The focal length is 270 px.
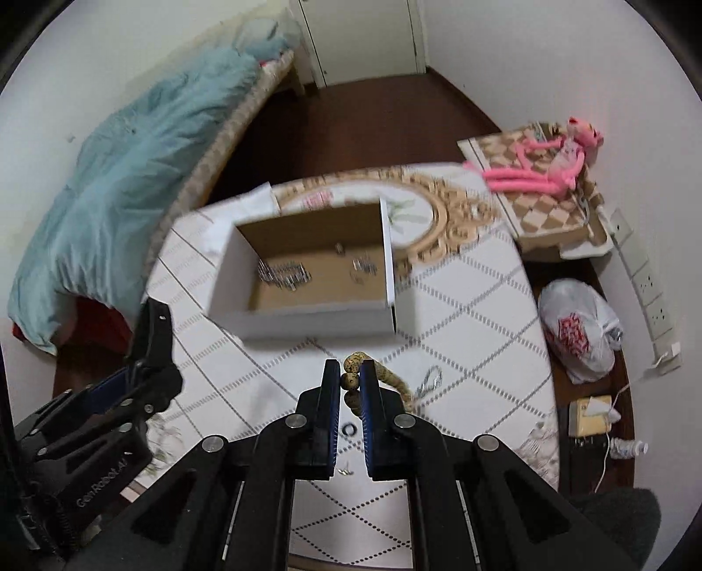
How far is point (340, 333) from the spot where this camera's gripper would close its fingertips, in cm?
13.7

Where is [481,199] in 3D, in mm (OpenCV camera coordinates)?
(182, -137, 323)

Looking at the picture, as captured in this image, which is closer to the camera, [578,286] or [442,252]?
[442,252]

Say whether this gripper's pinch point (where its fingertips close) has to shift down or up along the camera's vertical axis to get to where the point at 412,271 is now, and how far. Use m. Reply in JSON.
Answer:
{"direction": "up", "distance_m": 0.067}

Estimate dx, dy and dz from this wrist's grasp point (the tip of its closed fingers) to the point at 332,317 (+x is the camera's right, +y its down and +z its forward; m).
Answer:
(-0.015, -0.021, 0.100)

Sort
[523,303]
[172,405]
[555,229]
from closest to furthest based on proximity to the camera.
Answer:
[523,303], [172,405], [555,229]

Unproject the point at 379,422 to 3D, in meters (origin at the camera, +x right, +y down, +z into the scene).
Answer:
(0.009, 0.037, 0.076)

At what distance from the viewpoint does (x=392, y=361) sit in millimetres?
254

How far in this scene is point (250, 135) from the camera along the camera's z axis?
4.950ft

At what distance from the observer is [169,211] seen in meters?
0.476

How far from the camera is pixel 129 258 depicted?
35.3 cm

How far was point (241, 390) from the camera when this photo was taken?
268 mm

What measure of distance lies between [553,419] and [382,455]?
0.241 meters

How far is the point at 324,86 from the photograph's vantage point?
1.757m

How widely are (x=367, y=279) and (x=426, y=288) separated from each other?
0.065 meters

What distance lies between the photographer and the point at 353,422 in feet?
0.768

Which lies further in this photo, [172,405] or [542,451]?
[172,405]

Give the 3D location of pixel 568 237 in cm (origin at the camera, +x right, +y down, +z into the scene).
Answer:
(55.7, -15.6, 50.7)

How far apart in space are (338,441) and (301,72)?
96.12 inches

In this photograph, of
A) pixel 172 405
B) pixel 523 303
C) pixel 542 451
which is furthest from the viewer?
pixel 172 405

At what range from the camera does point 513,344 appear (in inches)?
9.18

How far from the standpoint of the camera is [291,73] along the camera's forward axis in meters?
1.521

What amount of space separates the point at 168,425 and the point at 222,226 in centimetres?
30.7

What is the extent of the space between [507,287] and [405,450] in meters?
0.257

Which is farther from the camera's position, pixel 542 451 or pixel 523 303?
pixel 523 303

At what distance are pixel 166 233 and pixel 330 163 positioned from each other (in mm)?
888

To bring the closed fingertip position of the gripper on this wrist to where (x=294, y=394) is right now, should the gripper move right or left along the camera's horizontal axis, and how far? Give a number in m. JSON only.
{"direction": "left", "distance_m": 0.056}
